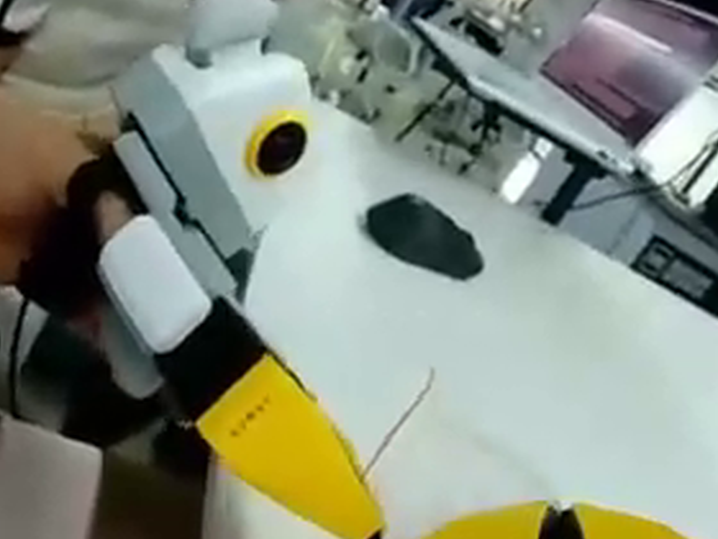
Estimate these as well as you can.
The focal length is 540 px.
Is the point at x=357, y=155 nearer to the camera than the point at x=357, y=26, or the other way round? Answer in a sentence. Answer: Of the point at x=357, y=26 and the point at x=357, y=155, the lower depth value goes to the point at x=357, y=155.
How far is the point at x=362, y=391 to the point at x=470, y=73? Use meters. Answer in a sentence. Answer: The segment joining the point at x=362, y=391 and the point at x=470, y=73 has a length of 0.440 metres.
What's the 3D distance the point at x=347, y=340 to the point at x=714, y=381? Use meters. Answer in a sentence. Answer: A string stretched from the point at x=347, y=340 to the point at x=714, y=381 would measure 0.492 metres.
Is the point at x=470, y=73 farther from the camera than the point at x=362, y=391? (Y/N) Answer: Y.
